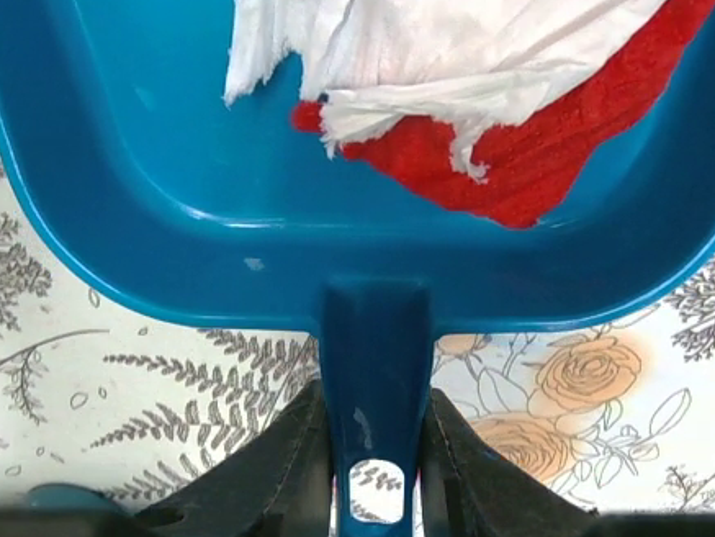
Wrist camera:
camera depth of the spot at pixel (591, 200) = 12.5 centimetres
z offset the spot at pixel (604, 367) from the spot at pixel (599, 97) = 6.7 centimetres
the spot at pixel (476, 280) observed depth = 12.2 centimetres
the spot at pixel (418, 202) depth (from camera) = 12.9 centimetres
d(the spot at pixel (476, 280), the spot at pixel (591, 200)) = 2.8 centimetres
